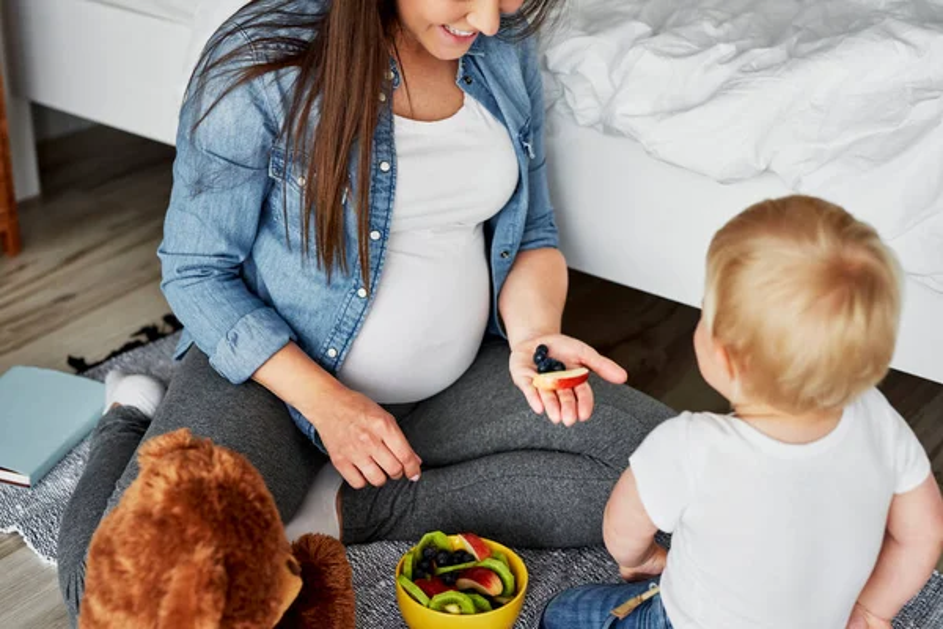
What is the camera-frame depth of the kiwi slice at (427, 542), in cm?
132.1
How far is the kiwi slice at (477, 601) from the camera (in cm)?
124.8
